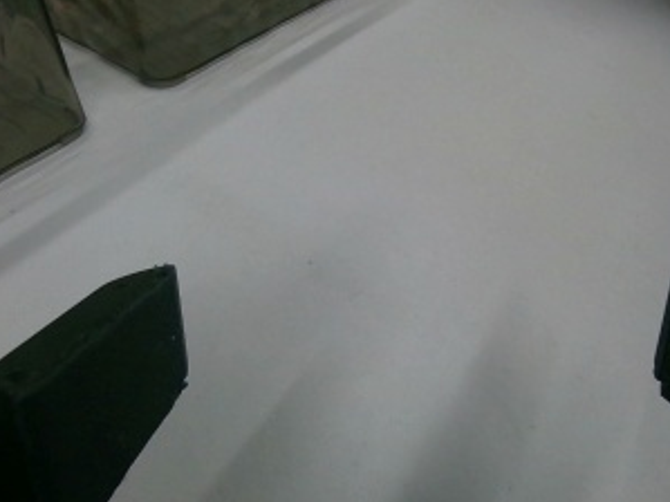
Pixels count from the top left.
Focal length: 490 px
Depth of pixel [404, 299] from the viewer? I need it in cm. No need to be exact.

The z-distance from the camera to pixel [404, 299] is 15 cm.

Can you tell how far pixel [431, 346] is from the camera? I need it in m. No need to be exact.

The camera is separated from pixel [431, 346] by 0.14 m.

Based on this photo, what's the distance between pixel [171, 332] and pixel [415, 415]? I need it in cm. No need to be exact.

Pixel [171, 332] and pixel [415, 415] sit about 7 cm from each other.

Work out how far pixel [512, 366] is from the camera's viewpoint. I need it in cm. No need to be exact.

Pixel [512, 366] appears at a camera distance of 14 cm.

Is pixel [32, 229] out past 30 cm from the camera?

No

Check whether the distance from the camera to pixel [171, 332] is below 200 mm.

Yes

